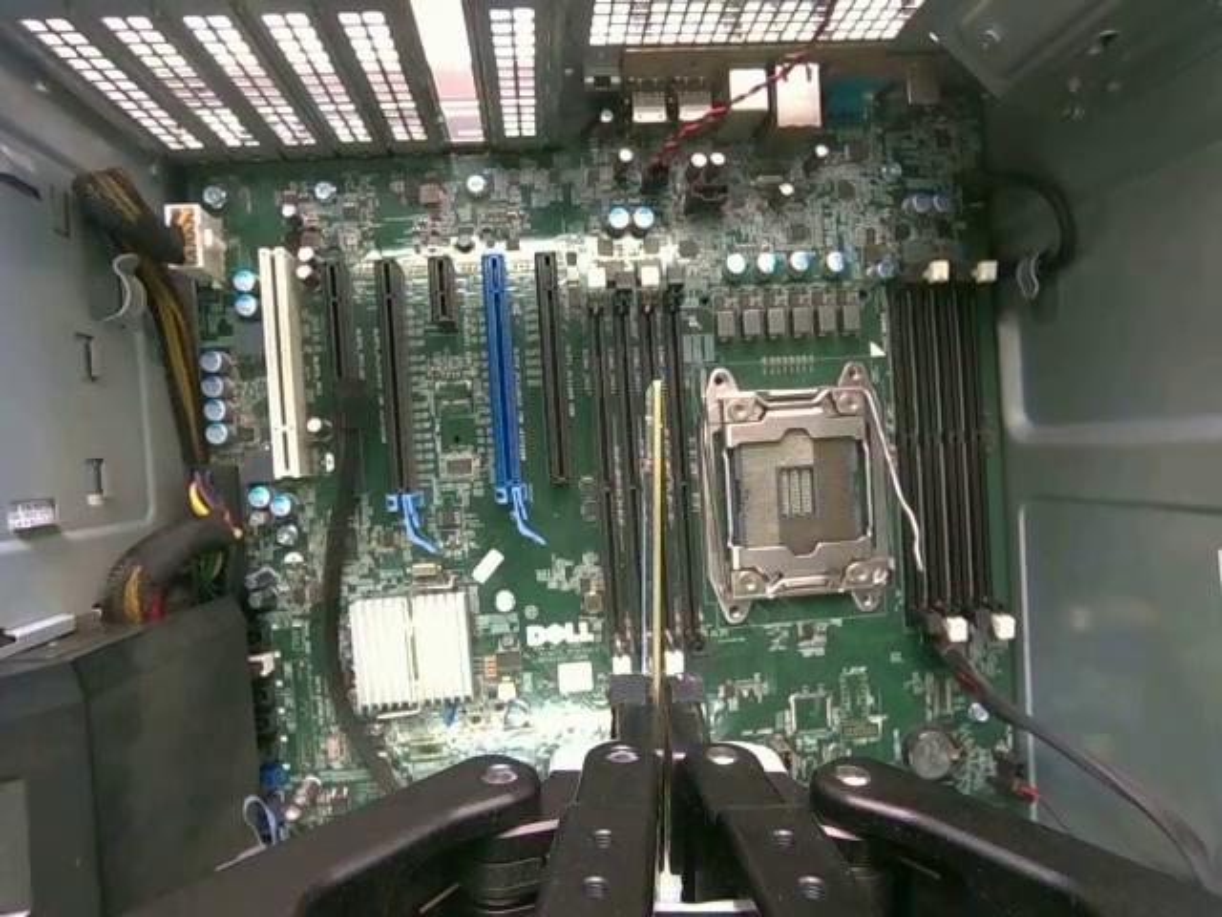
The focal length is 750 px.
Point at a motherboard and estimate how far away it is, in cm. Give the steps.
Position in the image: (613, 352)
Endpoints: (246, 488), (998, 437)
Span in pixels = √((998 − 246)² + (488 − 437)²) = 754 px
Real span ≈ 30.6 cm
Distance from the camera = focal length × real span ÷ span in pixels = 750 × 30.6 ÷ 754 = 30.4 cm
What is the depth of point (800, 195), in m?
0.31
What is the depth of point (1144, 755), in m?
0.26
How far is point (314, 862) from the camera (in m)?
0.08
